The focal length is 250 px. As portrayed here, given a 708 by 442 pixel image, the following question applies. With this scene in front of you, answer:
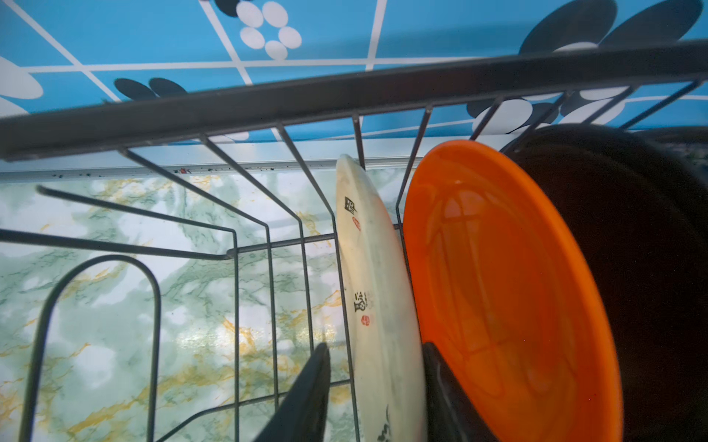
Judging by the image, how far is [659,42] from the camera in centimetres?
18.0

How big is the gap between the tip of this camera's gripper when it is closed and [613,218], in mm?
118

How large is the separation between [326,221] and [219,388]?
0.145m

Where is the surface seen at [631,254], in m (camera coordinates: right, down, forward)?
(0.111, 0.015, 0.104)

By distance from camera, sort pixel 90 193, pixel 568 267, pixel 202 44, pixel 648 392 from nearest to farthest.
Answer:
1. pixel 568 267
2. pixel 648 392
3. pixel 202 44
4. pixel 90 193

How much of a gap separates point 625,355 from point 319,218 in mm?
201

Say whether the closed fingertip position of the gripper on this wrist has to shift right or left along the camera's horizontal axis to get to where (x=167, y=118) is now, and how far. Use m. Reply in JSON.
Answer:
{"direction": "left", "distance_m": 0.057}

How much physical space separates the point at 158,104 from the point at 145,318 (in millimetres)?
206

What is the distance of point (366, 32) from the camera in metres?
0.169

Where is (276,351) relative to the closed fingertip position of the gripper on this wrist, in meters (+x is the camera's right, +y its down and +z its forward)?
(-0.073, 0.049, 0.100)

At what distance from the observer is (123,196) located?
22.0 centimetres

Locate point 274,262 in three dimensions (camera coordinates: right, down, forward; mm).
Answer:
(-80, 37, 212)

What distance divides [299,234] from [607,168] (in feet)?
0.658

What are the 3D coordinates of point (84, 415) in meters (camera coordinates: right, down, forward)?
(-0.208, 0.135, 0.181)

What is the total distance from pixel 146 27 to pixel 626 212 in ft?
0.925

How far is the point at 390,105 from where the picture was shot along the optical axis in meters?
0.074

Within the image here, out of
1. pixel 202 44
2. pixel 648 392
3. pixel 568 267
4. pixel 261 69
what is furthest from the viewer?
pixel 261 69

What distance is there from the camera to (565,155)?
0.387ft

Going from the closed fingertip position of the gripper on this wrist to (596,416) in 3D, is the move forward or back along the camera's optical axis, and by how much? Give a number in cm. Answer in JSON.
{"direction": "back", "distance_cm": 2.6}

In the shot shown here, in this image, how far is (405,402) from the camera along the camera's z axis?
6.2 cm

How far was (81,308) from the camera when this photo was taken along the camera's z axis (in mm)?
198

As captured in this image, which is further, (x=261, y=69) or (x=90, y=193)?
(x=90, y=193)

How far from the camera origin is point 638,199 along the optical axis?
0.318 feet

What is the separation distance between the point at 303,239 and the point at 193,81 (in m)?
0.150

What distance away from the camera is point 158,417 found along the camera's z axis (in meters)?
0.183

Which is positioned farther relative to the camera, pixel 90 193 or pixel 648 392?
pixel 90 193

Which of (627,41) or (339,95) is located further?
(627,41)
